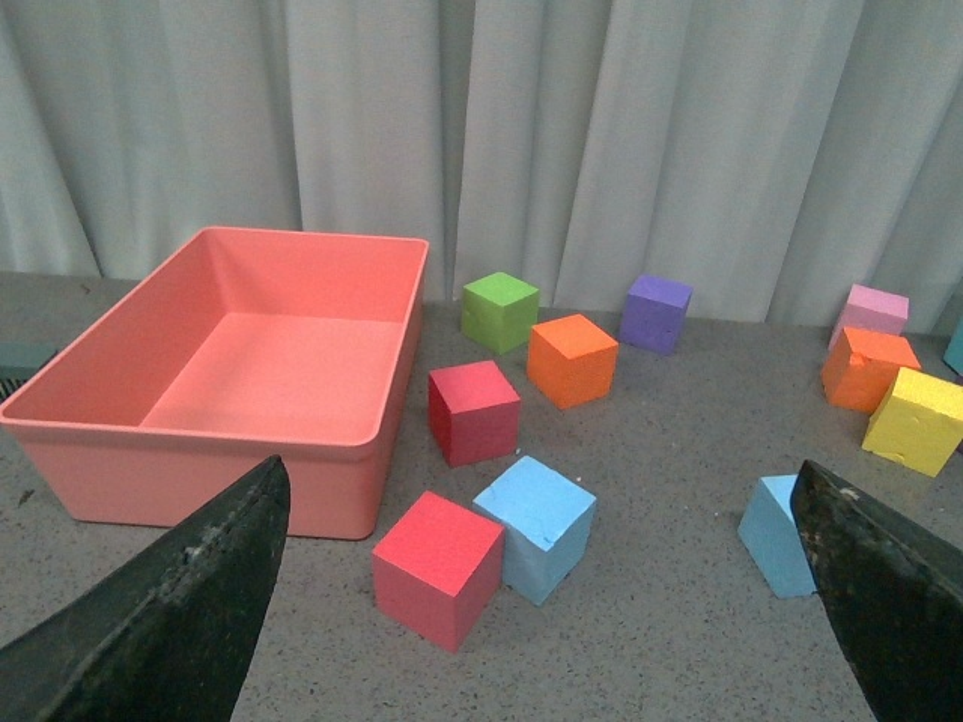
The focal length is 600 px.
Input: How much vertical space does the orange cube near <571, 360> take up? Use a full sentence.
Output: The orange cube near <571, 360> rises 61 mm from the tabletop.
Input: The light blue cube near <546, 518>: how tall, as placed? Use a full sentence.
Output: In this pose, the height of the light blue cube near <546, 518> is 61 mm.
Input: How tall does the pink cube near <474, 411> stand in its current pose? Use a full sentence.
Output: In this pose, the height of the pink cube near <474, 411> is 60 mm.
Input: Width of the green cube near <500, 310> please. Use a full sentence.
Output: Measured across, the green cube near <500, 310> comes to 81 mm.
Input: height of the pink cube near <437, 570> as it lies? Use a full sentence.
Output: In this pose, the height of the pink cube near <437, 570> is 60 mm.
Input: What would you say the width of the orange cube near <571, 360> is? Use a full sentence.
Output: The true width of the orange cube near <571, 360> is 85 mm.
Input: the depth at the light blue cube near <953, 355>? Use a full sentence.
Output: The distance between the lens and the light blue cube near <953, 355> is 675 mm.
